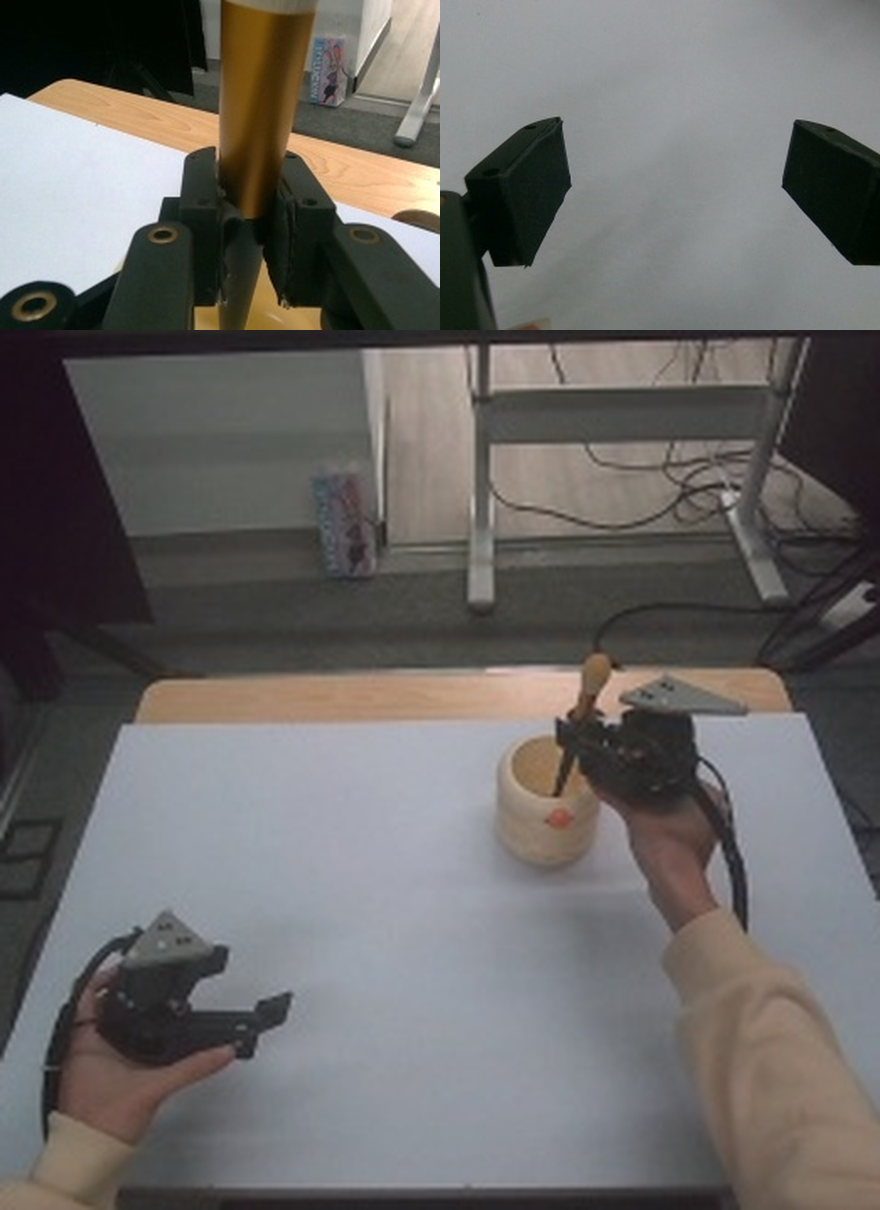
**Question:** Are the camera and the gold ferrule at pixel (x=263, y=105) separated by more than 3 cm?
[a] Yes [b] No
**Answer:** [a]

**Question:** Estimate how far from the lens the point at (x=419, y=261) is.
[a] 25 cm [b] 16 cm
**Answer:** [a]

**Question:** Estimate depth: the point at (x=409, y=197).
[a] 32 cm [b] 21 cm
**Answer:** [a]

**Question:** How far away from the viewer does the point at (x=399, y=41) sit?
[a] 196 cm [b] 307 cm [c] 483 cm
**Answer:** [a]

